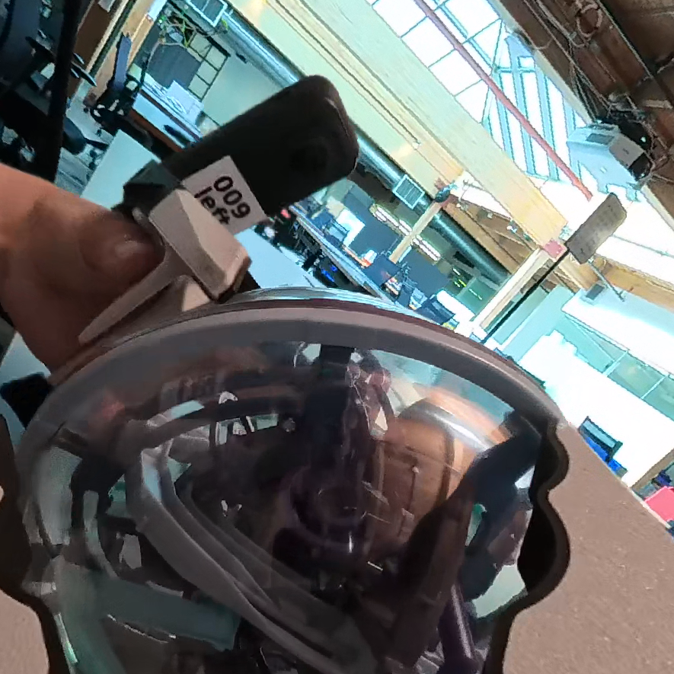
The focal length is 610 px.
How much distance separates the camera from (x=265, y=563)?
0.427 feet

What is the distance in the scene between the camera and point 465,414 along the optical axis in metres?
0.136

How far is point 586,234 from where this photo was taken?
12.151 ft

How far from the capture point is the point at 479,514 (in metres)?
0.134

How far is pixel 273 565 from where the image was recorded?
13.0 cm

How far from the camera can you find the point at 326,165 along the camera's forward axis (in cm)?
31.0

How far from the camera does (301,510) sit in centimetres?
13.3

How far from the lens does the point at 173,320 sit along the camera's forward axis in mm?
131

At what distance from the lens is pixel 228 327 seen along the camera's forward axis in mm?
128
